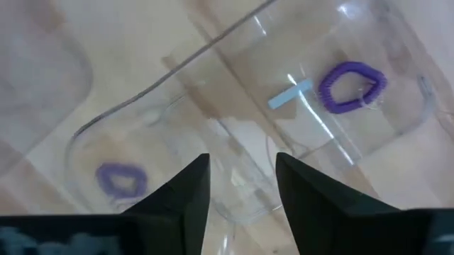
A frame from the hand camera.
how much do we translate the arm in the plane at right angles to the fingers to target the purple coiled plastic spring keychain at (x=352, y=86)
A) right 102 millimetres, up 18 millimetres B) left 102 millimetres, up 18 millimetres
A)
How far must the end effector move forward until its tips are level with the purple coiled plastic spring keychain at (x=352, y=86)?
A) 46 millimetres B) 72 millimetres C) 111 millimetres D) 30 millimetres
C)
